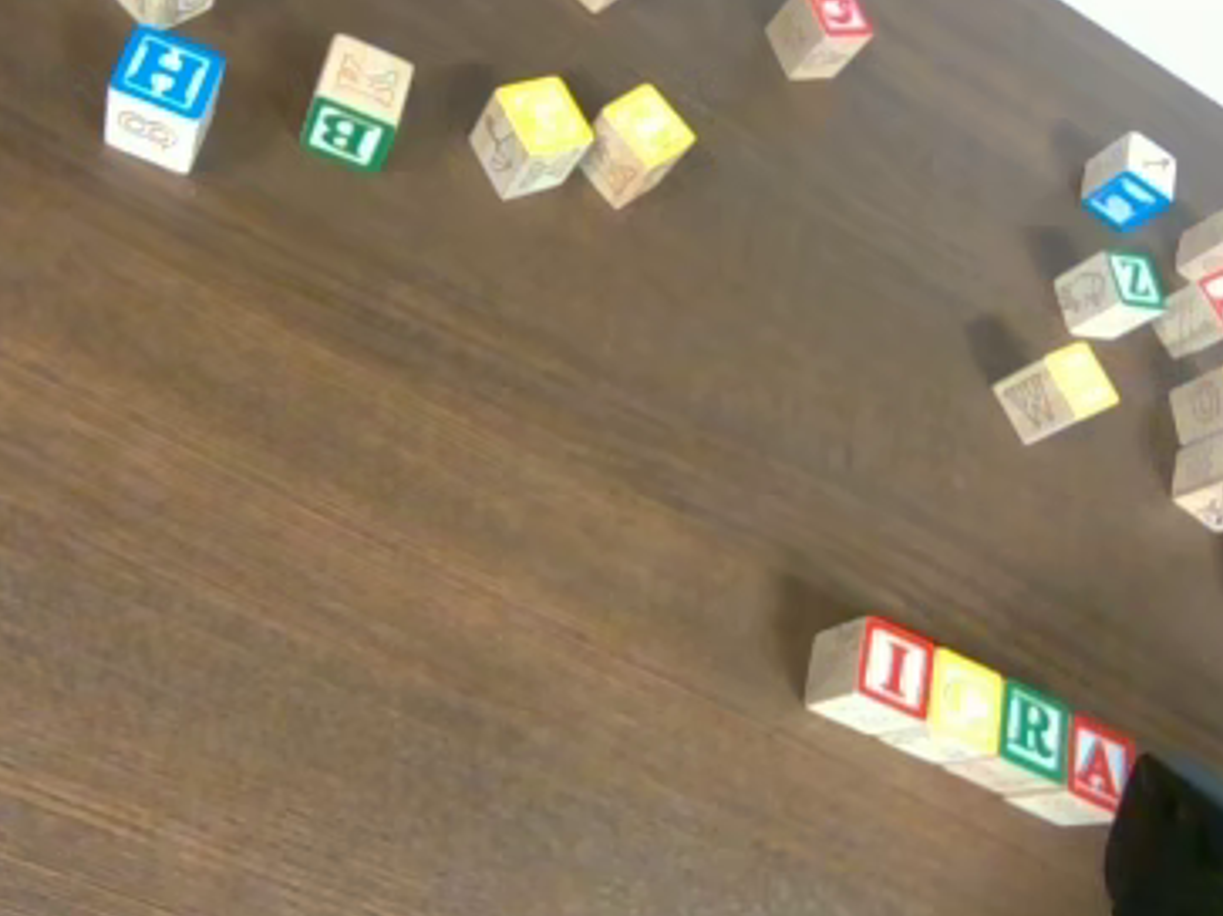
Prompt: What's the minimum gripper opening that fits around the plain wooden block at (527, 136) (mm)? Answer in a sentence.
Response: That'd be about 41 mm.

Prompt: Estimate depth: the plain wooden block at (527, 136). [mm] Answer in a sentence.
Response: That's 397 mm.

Prompt: Measure the plain wooden block at (527, 136) to the cube at (1059, 388), straight line. [mm] Tell me briefly.
Response: 251 mm

